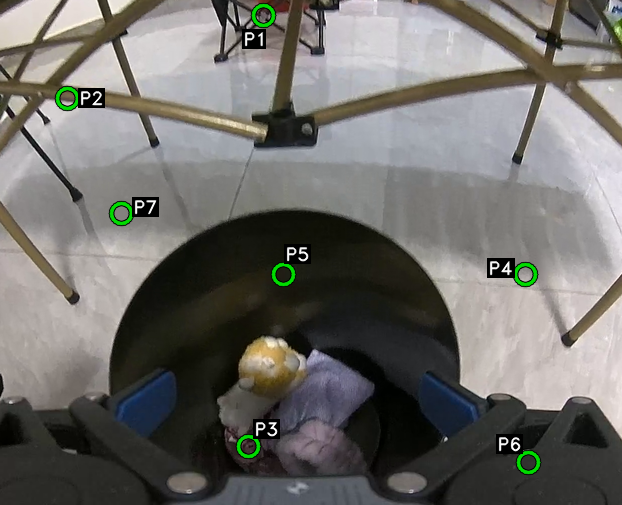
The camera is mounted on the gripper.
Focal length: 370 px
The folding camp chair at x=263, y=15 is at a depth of 0.966 m.
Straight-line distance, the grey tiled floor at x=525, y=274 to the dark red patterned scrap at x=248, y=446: 0.502 m.
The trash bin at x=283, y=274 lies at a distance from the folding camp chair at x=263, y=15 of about 0.983 m.
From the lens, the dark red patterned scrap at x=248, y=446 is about 0.372 m away.
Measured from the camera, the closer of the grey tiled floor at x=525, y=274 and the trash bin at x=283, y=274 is the trash bin.
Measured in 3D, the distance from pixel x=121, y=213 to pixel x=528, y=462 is 0.772 m.
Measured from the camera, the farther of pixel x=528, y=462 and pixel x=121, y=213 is pixel x=121, y=213.
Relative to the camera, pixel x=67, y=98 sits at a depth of 0.242 m.
